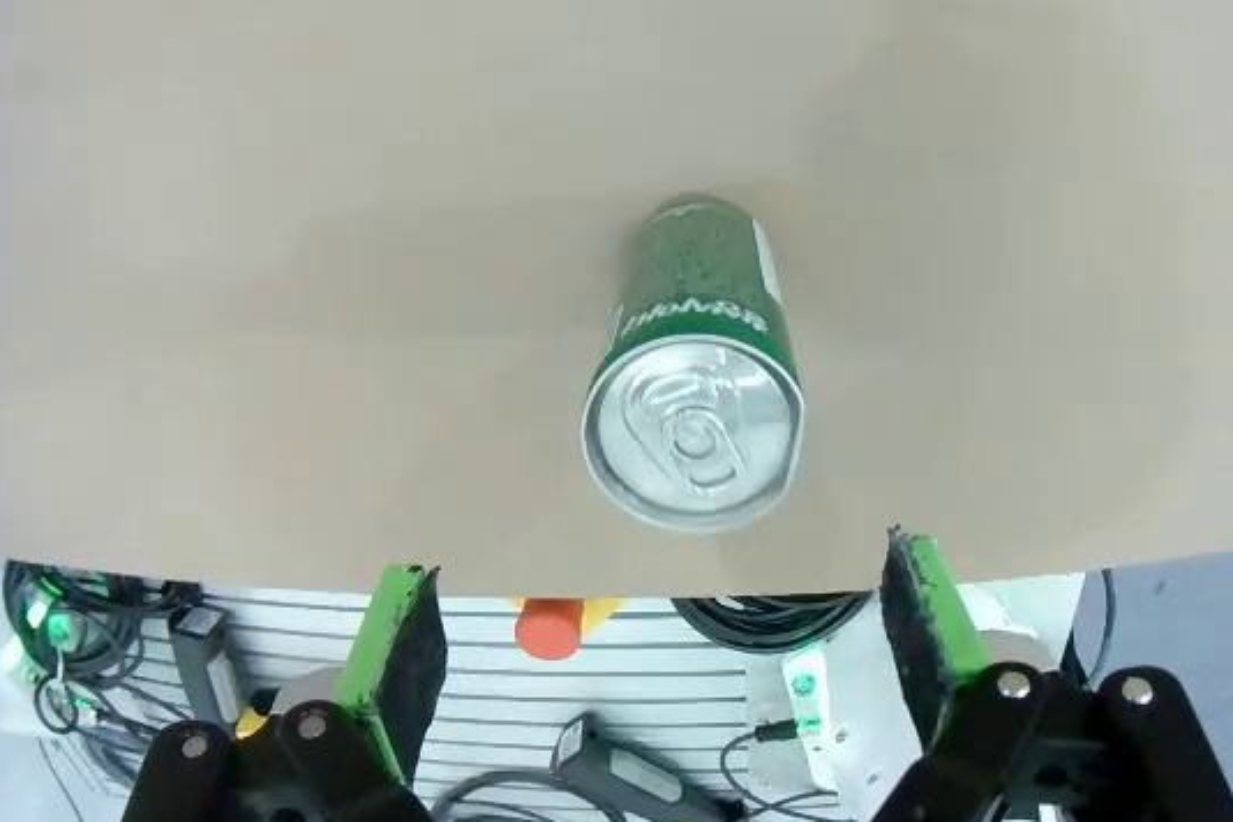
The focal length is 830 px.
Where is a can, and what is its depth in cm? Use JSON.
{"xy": [691, 423], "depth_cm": 18.8}
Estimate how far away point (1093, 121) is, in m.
0.282
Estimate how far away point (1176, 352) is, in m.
0.321
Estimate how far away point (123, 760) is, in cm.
67.6
